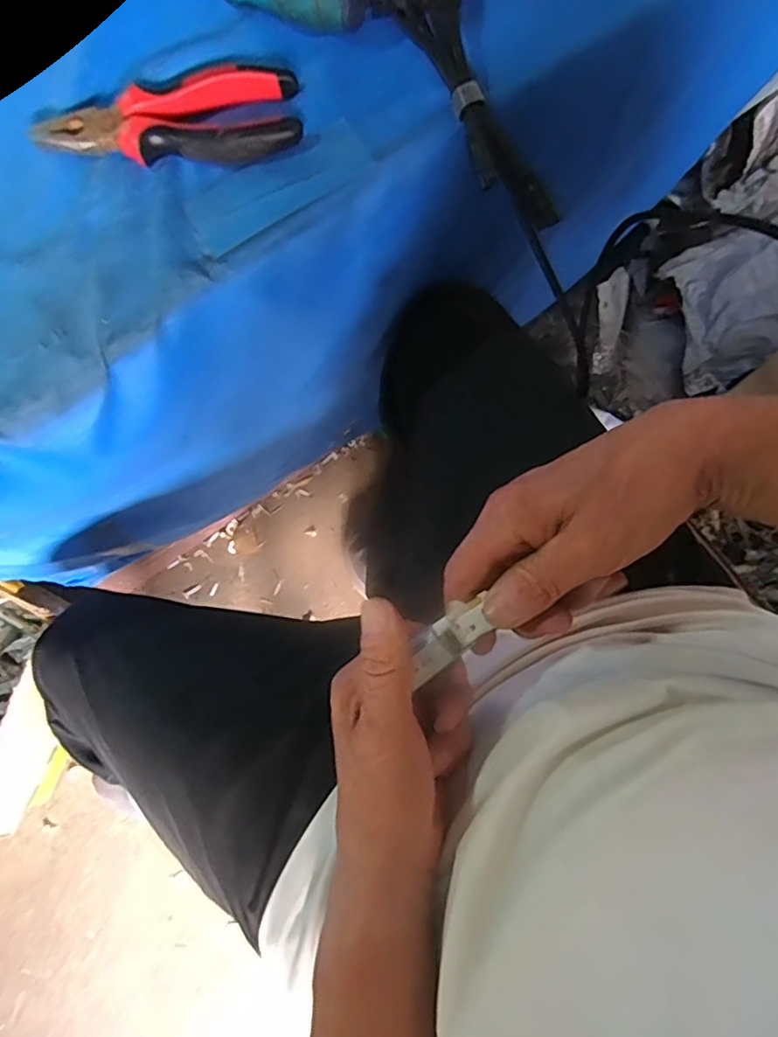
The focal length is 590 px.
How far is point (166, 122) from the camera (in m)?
0.344
